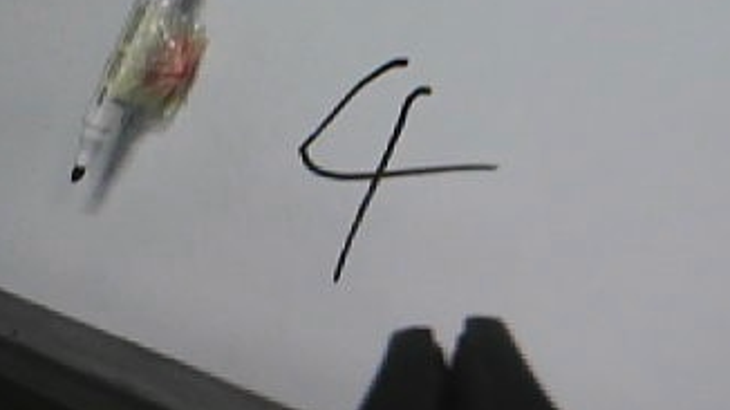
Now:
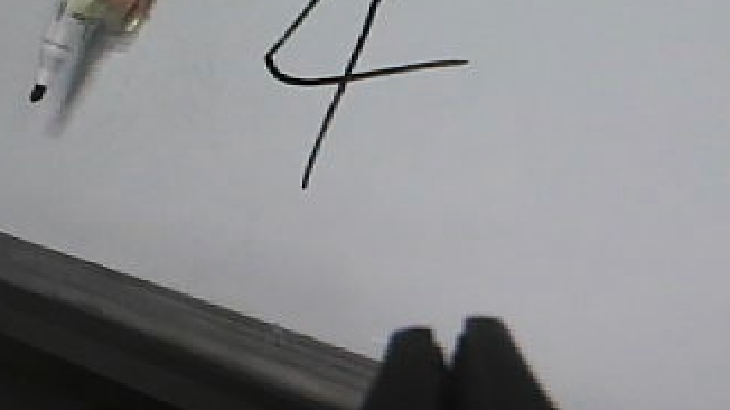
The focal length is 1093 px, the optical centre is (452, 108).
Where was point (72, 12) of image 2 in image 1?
[112, 97]
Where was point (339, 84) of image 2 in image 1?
[371, 180]
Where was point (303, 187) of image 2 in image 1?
[335, 279]
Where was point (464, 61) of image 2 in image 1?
[493, 166]
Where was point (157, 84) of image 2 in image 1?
[194, 168]
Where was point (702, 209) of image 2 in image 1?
[718, 328]
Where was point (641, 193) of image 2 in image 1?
[660, 309]
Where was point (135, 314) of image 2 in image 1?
[171, 396]
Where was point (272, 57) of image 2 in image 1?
[306, 149]
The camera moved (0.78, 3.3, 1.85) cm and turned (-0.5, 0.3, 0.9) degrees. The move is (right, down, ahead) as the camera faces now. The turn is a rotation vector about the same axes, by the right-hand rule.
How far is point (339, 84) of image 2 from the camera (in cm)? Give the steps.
In image 1: (371, 180)
Lens distortion: small
With the camera's turn undone = (371, 180) rotated by (0.5, -0.3, -0.9) degrees = (366, 172)
Disparity in y = 172 − 84 = 88 px
Pixels from centre = 172 − 108 = 64 px
Depth = (focal length × move down − pixels from centre × move ahead) / disparity = (1093 × 3.3 − 64 × 1.85) / 88 = (3606.9 − 118.4) / 88 = 3488.5 / 88 = 39.6 cm
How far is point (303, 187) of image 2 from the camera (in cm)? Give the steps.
In image 1: (335, 279)
Lens distortion: small
With the camera's turn undone = (335, 279) rotated by (0.5, -0.3, -0.9) degrees = (332, 271)
Disparity in y = 271 − 187 = 84 px
Pixels from centre = 271 − 108 = 163 px
Depth = (focal length × move down − pixels from centre × move ahead) / disparity = (1093 × 3.3 − 163 × 1.85) / 84 = (3606.9 − 301.55) / 84 = 3305.35 / 84 = 39.3 cm
